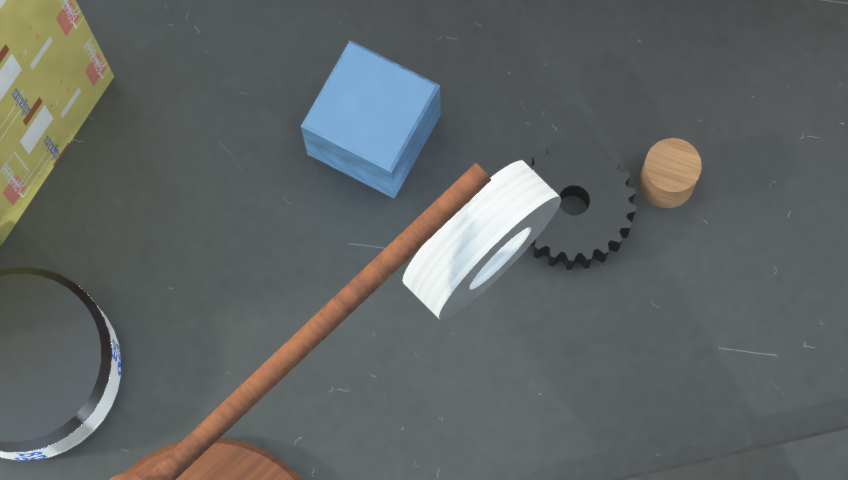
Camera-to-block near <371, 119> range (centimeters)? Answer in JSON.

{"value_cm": 90}

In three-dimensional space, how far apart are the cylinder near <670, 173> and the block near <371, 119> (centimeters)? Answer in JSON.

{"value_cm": 14}

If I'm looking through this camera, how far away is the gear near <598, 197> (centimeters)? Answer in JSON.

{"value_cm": 92}

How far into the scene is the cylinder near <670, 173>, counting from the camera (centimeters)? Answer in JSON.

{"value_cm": 91}

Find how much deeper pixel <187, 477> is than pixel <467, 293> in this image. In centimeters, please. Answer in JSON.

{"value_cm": 16}

